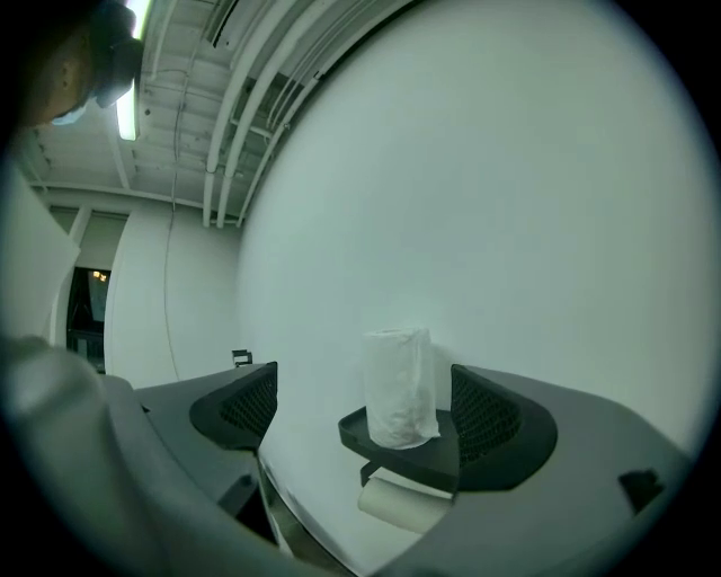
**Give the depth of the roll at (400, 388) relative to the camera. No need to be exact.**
About 12 cm

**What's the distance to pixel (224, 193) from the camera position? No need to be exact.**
About 122 cm

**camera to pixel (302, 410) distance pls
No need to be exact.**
About 38 cm

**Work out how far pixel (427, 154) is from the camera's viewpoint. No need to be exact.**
About 20 cm

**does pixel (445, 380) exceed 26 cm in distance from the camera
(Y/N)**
N

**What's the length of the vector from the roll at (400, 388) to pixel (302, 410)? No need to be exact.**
About 40 cm

